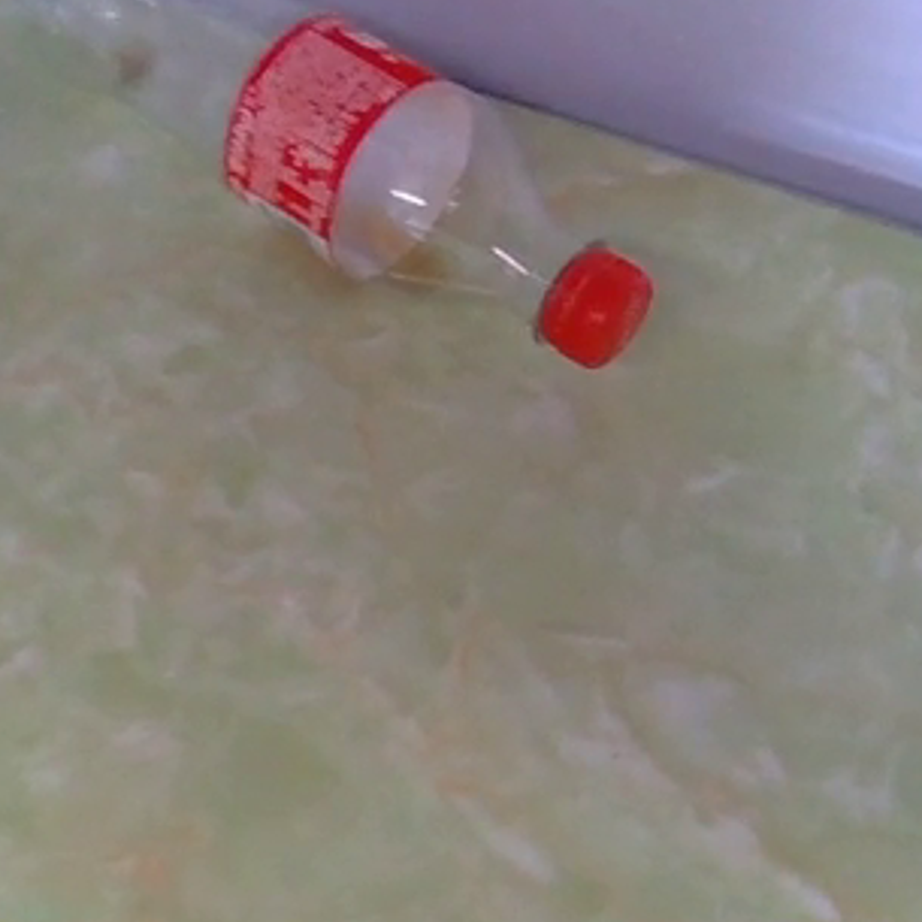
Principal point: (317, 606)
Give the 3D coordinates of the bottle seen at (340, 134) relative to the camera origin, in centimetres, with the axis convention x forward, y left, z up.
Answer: (32.8, -0.6, 13.2)
